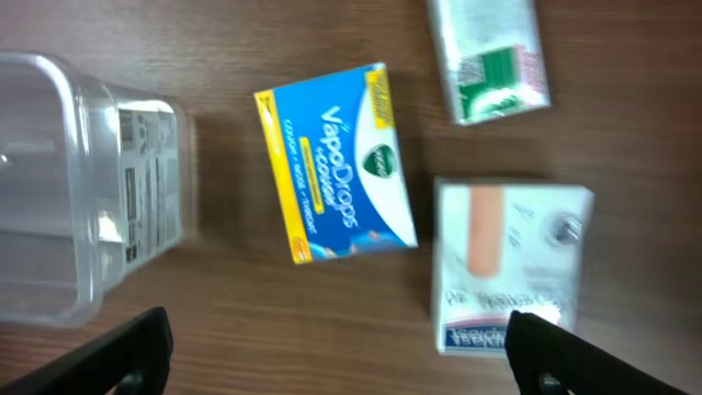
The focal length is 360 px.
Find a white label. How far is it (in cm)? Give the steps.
Pixel: (149, 177)
Edges: (146, 111), (153, 257)
Span in the image = sqrt((153 - 146)^2 + (257 - 111)^2) = 146 px
Physical span: about 9.2 cm
Depth = focal length * physical span / span in the image = 360 * 9.2 / 146 = 22.7 cm
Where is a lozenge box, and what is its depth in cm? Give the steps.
Pixel: (327, 121)
Edges: (319, 78), (354, 253)
Span in the image = sqrt((354 - 319)^2 + (253 - 78)^2) = 178 px
Physical span: about 10.9 cm
Depth = focal length * physical span / span in the image = 360 * 10.9 / 178 = 22.0 cm
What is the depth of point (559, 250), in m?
0.198
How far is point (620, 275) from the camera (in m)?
0.234
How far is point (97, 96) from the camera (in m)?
0.171
